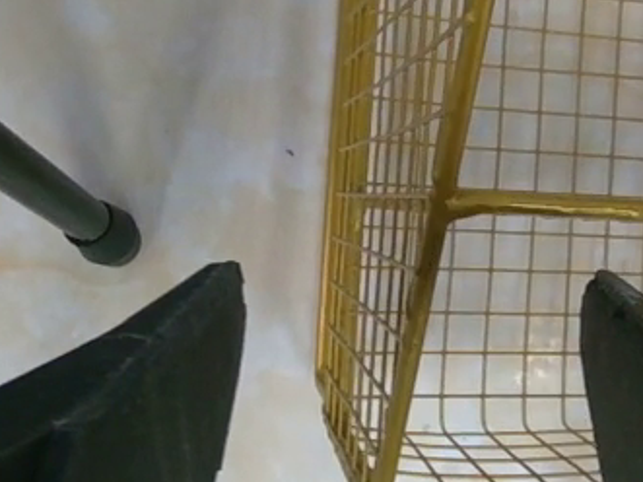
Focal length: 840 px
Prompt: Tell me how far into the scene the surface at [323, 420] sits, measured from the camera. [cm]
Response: about 29.4 cm

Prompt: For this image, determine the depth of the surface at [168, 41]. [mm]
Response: about 282 mm

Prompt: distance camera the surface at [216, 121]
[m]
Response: about 0.285 m

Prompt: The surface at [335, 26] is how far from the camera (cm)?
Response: about 28.1 cm

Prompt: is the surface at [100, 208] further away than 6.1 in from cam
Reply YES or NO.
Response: YES

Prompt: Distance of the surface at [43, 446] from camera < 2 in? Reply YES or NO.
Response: NO

